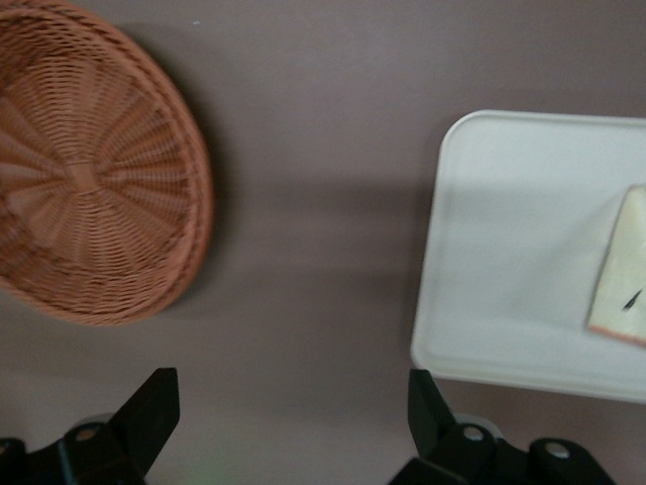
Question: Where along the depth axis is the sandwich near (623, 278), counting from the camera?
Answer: ~35.9 cm.

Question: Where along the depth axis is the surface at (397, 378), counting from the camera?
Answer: ~43.5 cm.

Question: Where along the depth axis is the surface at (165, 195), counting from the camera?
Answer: ~38.6 cm.

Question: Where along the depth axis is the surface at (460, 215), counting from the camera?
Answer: ~36.7 cm.

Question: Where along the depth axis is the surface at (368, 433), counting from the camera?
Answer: ~46.5 cm.

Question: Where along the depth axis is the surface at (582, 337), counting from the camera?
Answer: ~39.0 cm.

